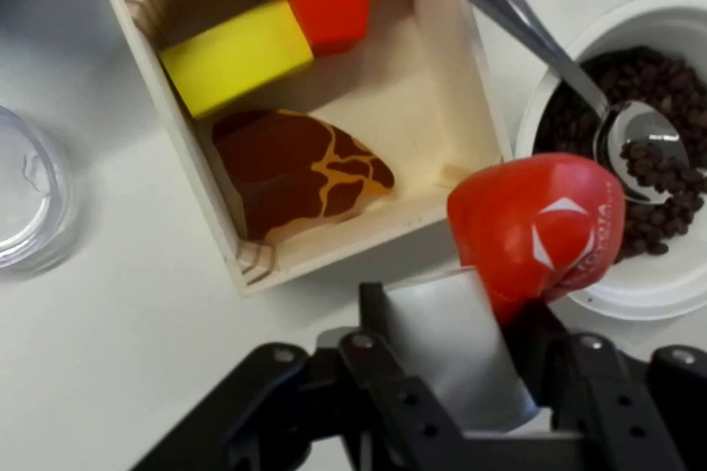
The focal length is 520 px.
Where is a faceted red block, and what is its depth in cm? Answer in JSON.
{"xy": [331, 25], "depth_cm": 22.1}
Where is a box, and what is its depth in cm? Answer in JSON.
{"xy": [358, 232], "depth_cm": 23.8}
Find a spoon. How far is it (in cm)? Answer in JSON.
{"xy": [558, 63], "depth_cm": 22.2}
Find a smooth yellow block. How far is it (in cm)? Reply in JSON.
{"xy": [237, 57], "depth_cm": 22.5}
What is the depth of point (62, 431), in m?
0.282
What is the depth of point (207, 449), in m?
0.090
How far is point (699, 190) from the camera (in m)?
0.290
